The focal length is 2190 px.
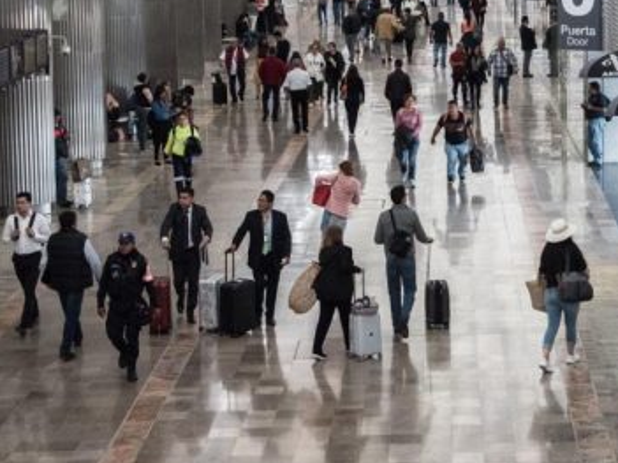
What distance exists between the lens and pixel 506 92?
4105cm

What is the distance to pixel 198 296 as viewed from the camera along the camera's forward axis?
73.4ft

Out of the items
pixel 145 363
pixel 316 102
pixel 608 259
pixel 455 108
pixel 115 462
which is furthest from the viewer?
pixel 316 102

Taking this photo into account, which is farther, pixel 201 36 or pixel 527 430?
pixel 201 36

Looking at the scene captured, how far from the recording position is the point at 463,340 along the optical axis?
21.2 meters

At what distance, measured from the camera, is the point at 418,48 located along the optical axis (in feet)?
184

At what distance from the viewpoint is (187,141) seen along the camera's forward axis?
29759 millimetres

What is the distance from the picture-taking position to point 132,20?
1519 inches

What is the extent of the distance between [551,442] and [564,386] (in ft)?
6.50

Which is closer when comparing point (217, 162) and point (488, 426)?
point (488, 426)

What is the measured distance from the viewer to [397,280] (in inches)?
840

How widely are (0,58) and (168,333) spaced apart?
256 inches

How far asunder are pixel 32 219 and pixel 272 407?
14.3ft

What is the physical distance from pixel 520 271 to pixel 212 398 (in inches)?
263

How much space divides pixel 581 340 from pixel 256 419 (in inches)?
164

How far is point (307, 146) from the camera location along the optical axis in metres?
36.5

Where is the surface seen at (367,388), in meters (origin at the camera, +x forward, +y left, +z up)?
(19.33, -0.51, -1.38)

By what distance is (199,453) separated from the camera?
56.4 feet

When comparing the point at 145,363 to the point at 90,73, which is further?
the point at 90,73

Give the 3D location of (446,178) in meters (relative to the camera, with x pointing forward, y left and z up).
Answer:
(32.47, -2.04, 0.78)

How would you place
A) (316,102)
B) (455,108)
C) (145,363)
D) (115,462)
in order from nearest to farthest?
1. (115,462)
2. (145,363)
3. (455,108)
4. (316,102)

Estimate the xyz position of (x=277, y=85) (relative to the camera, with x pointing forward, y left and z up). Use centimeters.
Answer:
(4013, 58, 268)

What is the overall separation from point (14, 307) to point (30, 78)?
6.66 metres
